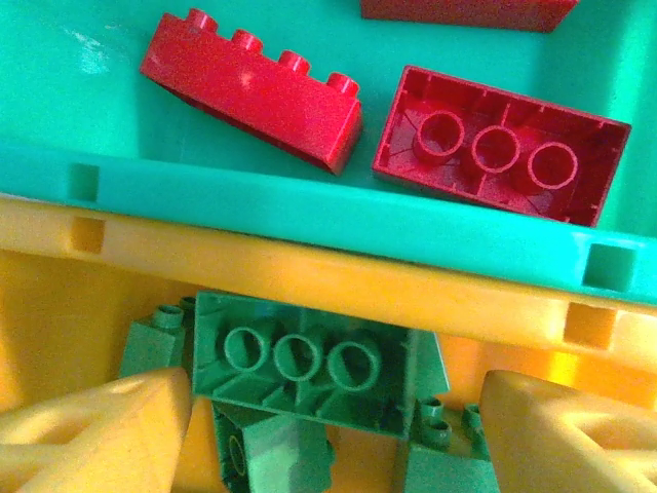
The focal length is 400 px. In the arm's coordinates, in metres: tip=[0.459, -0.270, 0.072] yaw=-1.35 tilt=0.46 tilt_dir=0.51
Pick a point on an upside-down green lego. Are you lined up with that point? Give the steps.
Upside-down green lego: pixel (308, 365)
Going straight down, the gripper lands at: (336, 384)
Offset right in the picture ≈ -0.009 m
Offset up in the picture ≈ 0.003 m
Picture right, in the arm's axes = (cos(yaw), sin(yaw)) = (cos(-1.35), sin(-1.35)) = (0.219, -0.976)
Picture up, in the arm's axes = (-sin(yaw), cos(yaw)) = (0.976, 0.219)
Move = offset right × picture right + offset up × picture up = -0.009 × (0.219, -0.976) + 0.003 × (0.976, 0.219) = (0.001, 0.009) m
Goal = tip + move = (0.459, -0.270) + (0.001, 0.009) = (0.460, -0.261) m
Length of the move = √(0.001² + 0.009²) = 0.009 m
Lined up (within 0.02 m)? 0.009 < 0.02, so yes
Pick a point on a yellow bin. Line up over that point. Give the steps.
Yellow bin: pixel (308, 272)
Going straight down, the gripper lands at: (336, 384)
Offset right in the picture ≈ -0.001 m
Offset up in the picture ≈ 0.031 m
Picture right, in the arm's axes = (cos(yaw), sin(yaw)) = (cos(-1.35), sin(-1.35)) = (0.219, -0.976)
Picture up, in the arm's axes = (-sin(yaw), cos(yaw)) = (0.976, 0.219)
Move = offset right × picture right + offset up × picture up = -0.001 × (0.219, -0.976) + 0.031 × (0.976, 0.219) = (0.030, 0.008) m
Goal = tip + move = (0.459, -0.270) + (0.030, 0.008) = (0.489, -0.262) m
Length of the move = √(0.030² + 0.008²) = 0.031 m
Lined up already (within 0.02 m)? 0.031 ≥ 0.02, so no
